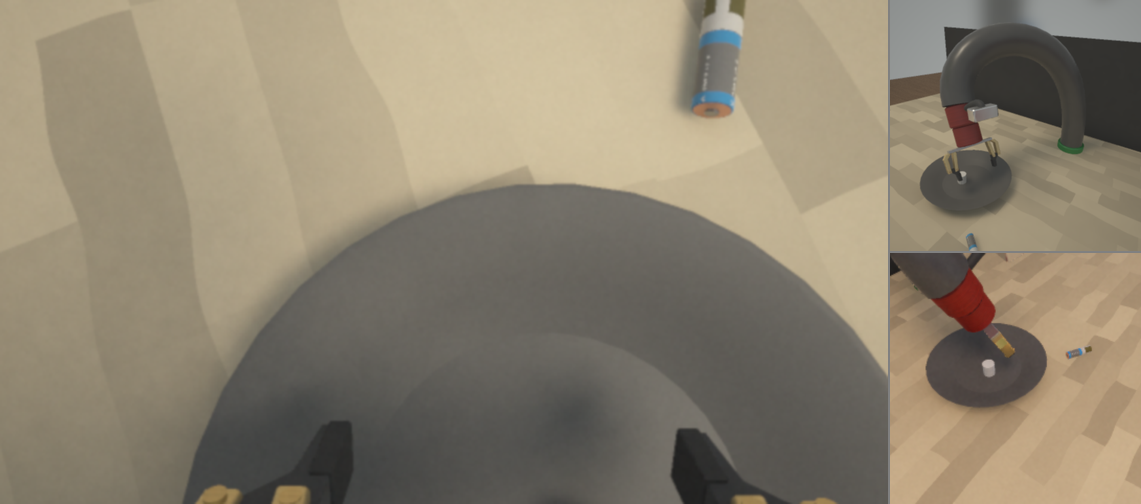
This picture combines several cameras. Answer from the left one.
Question: Which of point (815, 305) and point (12, 7) is at the greater distance from the camera?
Answer: point (12, 7)

Question: how far away is the plate at (567, 388) from the camera in this shot
Measure in inches.
Answer: 7.2 in

Question: how far is the plate at (567, 388) from point (777, 107) in real life
Measure in inches.
Answer: 5.1 in

Question: What distance separates point (852, 138) from the camera (inches)?
Answer: 7.4 in

Question: point (466, 203) vs point (361, 231), which is further away
Answer: point (361, 231)

Question: How far away does the battery at (719, 48) sit from the point where this was shot (inches)?
Answer: 7.3 in

